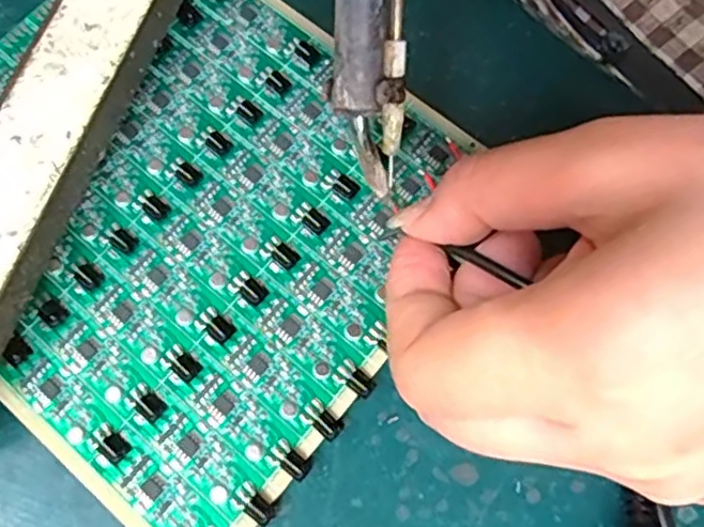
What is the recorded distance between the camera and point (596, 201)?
15.0 cm

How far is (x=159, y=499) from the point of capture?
0.17 m

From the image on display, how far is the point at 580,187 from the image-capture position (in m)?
0.15

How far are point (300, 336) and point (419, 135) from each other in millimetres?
70

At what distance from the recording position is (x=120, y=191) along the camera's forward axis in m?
0.19

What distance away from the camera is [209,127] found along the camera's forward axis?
0.20m

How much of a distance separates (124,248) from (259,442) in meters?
0.07

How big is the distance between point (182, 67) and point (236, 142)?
31 mm

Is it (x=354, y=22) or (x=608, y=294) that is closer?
(x=608, y=294)

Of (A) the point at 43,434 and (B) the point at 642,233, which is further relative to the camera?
(A) the point at 43,434

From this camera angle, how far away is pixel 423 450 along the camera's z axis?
19.1cm

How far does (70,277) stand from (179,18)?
0.289 ft

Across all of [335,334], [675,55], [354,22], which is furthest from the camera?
[675,55]

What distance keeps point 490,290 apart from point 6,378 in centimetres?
12.8

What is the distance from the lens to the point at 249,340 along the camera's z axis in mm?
187

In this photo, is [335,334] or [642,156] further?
[335,334]

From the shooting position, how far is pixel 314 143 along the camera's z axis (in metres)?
0.20

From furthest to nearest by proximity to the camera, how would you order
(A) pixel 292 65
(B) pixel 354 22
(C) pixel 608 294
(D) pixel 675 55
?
(D) pixel 675 55
(A) pixel 292 65
(B) pixel 354 22
(C) pixel 608 294

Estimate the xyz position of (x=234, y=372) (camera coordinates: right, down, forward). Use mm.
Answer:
(-32, 29, 184)

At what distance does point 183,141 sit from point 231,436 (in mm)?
86

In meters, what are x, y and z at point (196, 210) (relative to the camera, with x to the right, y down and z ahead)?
(-0.045, -0.016, 0.195)

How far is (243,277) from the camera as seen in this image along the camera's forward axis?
0.626ft

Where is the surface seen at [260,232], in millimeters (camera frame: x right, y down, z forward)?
(-26, -9, 195)
